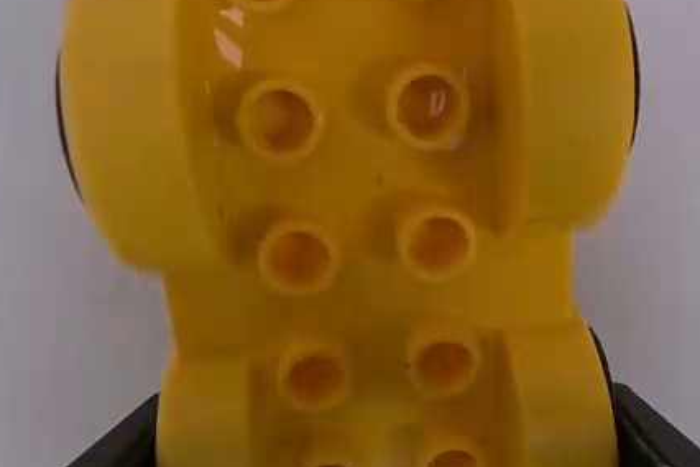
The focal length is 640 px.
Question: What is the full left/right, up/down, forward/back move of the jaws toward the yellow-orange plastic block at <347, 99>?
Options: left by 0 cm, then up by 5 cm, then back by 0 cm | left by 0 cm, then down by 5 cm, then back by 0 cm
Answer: left by 0 cm, then up by 5 cm, then back by 0 cm

